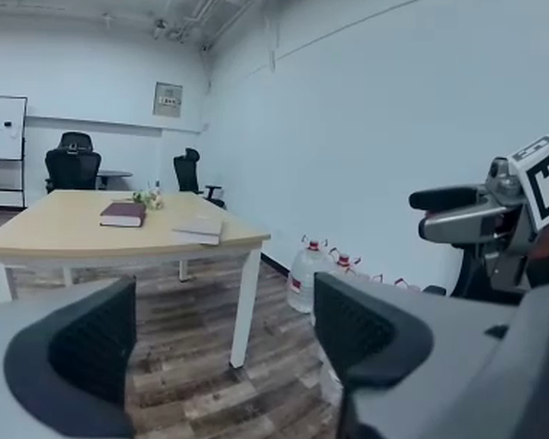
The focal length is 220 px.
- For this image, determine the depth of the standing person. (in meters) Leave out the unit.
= not in this picture
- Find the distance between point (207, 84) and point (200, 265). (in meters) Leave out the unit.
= 3.02
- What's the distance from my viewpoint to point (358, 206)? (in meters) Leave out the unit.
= 1.49
